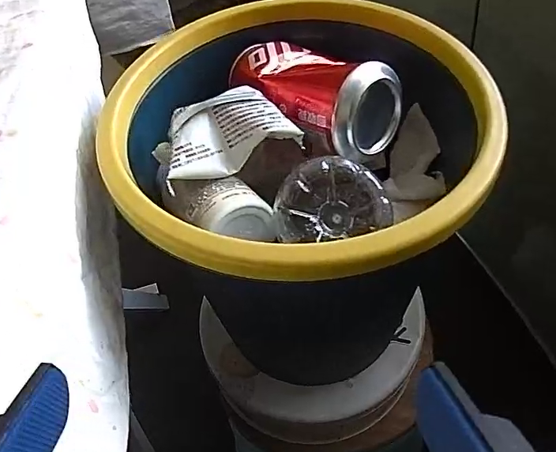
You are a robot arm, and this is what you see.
Between the round white stool at (309, 396) and the surface at (74, 239), what's the distance?

roughly 10.9 inches

what is distance of the round white stool at (309, 396) to the camera

roughly 16.3 inches

please estimate depth for the white paper cup at (231, 214)

roughly 9.9 inches

Find the depth of the surface at (43, 88).

roughly 9.0 inches

How far is the surface at (43, 88) from the red drink can at (309, 84)?

roughly 6.0 inches

Depth-wise, the red drink can at (309, 84) or the surface at (247, 350): which comes first?

the red drink can at (309, 84)

Let me know the depth of the surface at (50, 39).

roughly 10.3 inches

If I'm looking through this camera, how far away is the surface at (74, 239)?

roughly 8.3 inches

